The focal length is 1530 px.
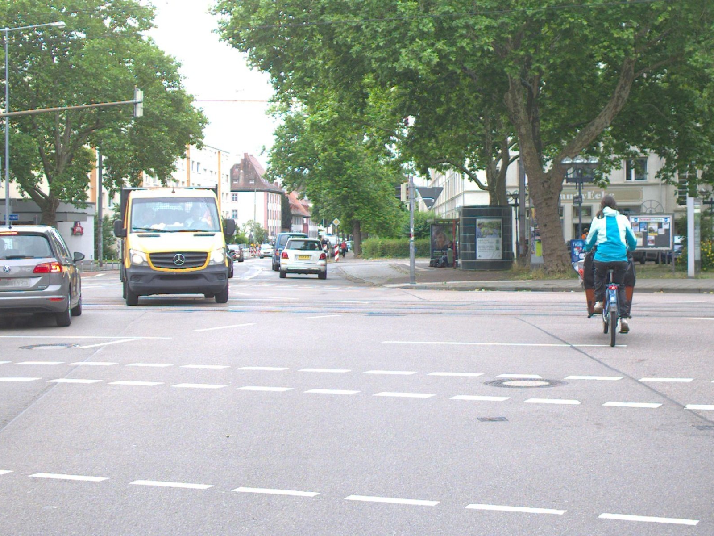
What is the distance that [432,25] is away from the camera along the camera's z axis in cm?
4394

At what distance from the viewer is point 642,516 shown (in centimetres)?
828

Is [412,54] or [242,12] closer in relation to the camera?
[412,54]

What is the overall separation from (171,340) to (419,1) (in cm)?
2638

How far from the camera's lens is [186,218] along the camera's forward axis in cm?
3172

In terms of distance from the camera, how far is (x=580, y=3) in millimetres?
44177

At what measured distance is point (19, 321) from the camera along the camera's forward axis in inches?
990

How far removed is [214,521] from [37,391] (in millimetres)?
6758

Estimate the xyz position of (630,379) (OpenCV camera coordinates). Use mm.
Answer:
(2683, 1084, 15044)

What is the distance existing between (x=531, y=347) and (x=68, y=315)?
7980 millimetres

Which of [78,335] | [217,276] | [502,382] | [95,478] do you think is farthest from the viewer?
[217,276]

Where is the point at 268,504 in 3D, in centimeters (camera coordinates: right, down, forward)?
(-50, 133, 866)

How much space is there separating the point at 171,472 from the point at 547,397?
15.9ft

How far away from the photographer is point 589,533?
26.1 feet

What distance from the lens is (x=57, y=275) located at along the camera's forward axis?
22815 millimetres

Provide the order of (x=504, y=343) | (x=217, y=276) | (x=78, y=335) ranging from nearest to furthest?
(x=504, y=343), (x=78, y=335), (x=217, y=276)

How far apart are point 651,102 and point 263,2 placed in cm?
1671

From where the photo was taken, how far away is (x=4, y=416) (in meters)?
12.5

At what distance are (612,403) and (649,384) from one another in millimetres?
1597

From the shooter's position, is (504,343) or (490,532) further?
(504,343)

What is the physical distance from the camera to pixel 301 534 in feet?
25.7

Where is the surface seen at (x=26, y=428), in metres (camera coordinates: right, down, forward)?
(-2.57, 1.24, 11.85)

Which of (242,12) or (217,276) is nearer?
(217,276)
